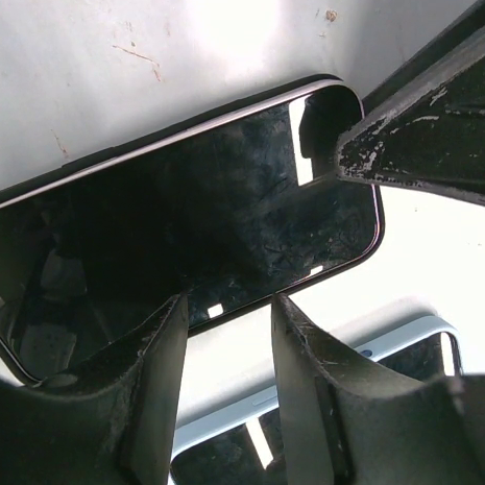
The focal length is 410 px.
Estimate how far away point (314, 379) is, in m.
0.07
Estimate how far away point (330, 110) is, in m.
0.14
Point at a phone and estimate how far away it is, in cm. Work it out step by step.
Position in the image: (225, 209)
Edge pixels: (132, 143), (201, 329)
Apparent size = √((201 − 132)² + (329 − 143)²) = 198 px
Real size ≈ 7.4 cm
Distance from the camera = focal length × real size / apparent size = 410 × 7.4 / 198 = 15.3 cm
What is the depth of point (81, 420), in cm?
4.9
